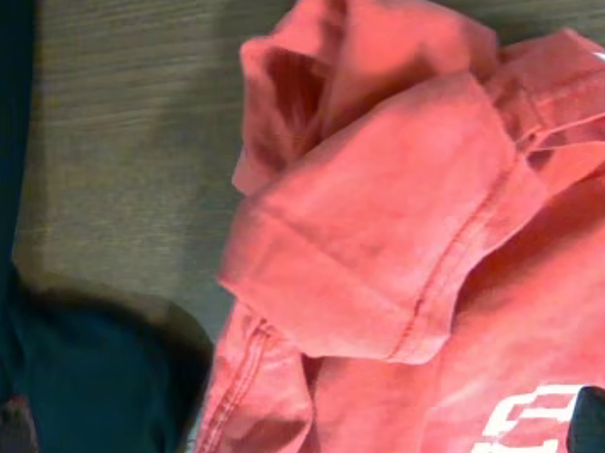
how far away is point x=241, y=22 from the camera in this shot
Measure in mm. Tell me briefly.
257 mm.
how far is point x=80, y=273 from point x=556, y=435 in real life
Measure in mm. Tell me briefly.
Roughly 231 mm.
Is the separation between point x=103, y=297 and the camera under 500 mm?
Yes
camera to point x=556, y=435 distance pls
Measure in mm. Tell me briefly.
Around 215 mm.
